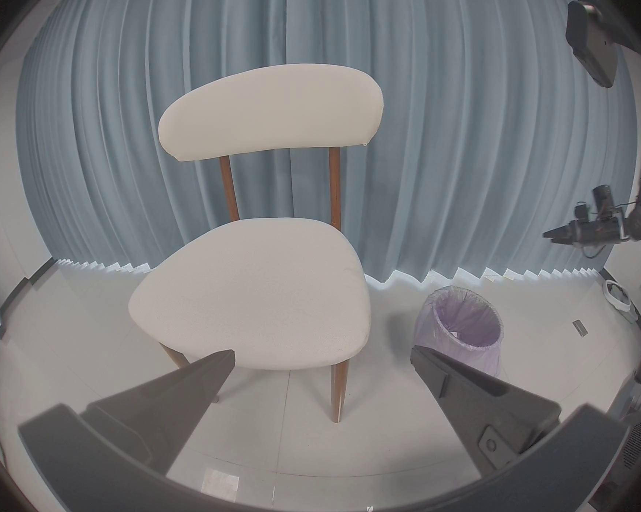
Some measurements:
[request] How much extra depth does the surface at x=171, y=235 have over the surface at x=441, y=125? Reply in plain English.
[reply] The depth gap between the surface at x=441, y=125 and the farther surface at x=171, y=235 is 28.2 centimetres.
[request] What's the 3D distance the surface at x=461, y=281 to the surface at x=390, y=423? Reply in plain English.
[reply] The distance of the surface at x=461, y=281 from the surface at x=390, y=423 is about 80.5 centimetres.
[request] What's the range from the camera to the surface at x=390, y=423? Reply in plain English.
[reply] The depth at the surface at x=390, y=423 is 41.3 centimetres.
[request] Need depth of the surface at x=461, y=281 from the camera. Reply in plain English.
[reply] The range from the camera to the surface at x=461, y=281 is 87.8 centimetres.
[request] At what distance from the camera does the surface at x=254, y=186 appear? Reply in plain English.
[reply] The surface at x=254, y=186 is at a depth of 67.0 centimetres.
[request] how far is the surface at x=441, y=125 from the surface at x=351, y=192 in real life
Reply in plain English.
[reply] A string stretched from the surface at x=351, y=192 to the surface at x=441, y=125 would measure 42.1 centimetres.
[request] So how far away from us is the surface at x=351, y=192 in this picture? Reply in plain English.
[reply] Along the camera's viewing axis, the surface at x=351, y=192 is 62.5 centimetres out.
